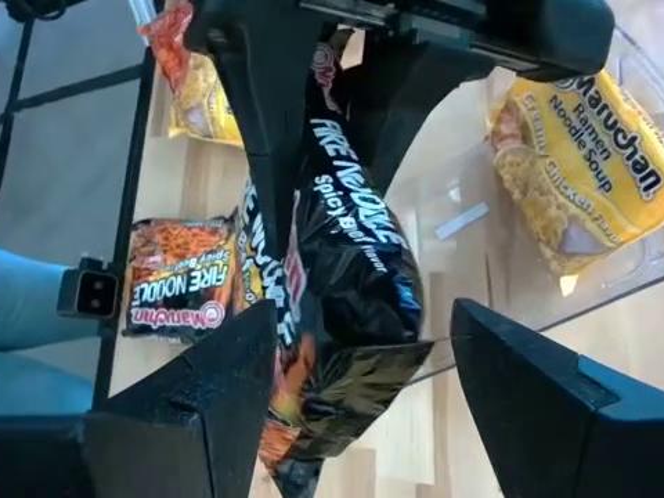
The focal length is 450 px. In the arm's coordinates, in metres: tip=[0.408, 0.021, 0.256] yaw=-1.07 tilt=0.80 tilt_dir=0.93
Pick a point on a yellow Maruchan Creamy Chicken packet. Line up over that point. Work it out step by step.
Yellow Maruchan Creamy Chicken packet: pixel (598, 173)
Going straight down, the gripper lands at: (373, 321)
Gap right in the picture ≈ 0.088 m
Gap up in the picture ≈ 0.110 m
Picture right, in the arm's axes = (cos(yaw), sin(yaw)) = (cos(-1.07), sin(-1.07)) = (0.480, -0.877)
Picture up, in the arm's axes = (-sin(yaw), cos(yaw)) = (0.877, 0.480)
Move = gap right × picture right + gap up × picture up = 0.088 × (0.480, -0.877) + 0.110 × (0.877, 0.480) = (0.139, -0.024) m
Target = tip + move = (0.408, 0.021) + (0.139, -0.024) = (0.547, -0.003) m
Length of the move = √(0.139² + (-0.024)²) = 0.141 m
Lined up already (within 0.02 m)? 0.141 ≥ 0.02, so no
